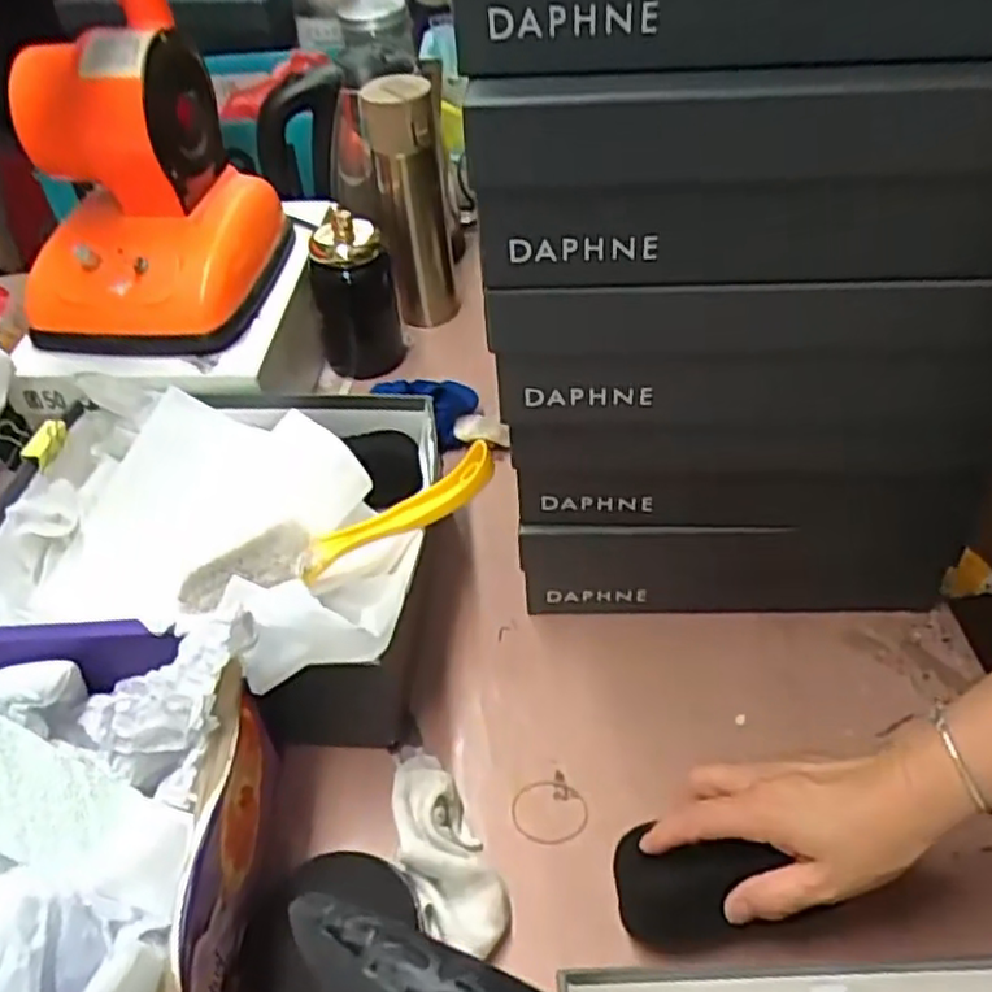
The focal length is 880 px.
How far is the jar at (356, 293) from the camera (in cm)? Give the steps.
Opposite edges: (336, 205), (369, 379)
True size parallel to the image plane ≈ 17.3 cm
Size in pixels = sqrt((369 - 336)^2 + (379 - 205)^2) = 177 px
Distance from the camera = focal length * true size / size in pixels = 880 * 17.3 / 177 = 86.0 cm
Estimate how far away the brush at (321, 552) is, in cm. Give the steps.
Opposite edges: (179, 602), (494, 468)
True size parallel to the image plane ≈ 22.7 cm
Size in pixels = sqrt((494 - 179)^2 + (602 - 468)^2) = 342 px
Distance from the camera = focal length * true size / size in pixels = 880 * 22.7 / 342 = 58.4 cm
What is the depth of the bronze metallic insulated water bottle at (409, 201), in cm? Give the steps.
Opposite edges: (392, 74), (428, 328)
True size parallel to the image plane ≈ 25.1 cm
Size in pixels = sqrt((428 - 392)^2 + (328 - 74)^2) = 257 px
Distance from the camera = focal length * true size / size in pixels = 880 * 25.1 / 257 = 85.9 cm
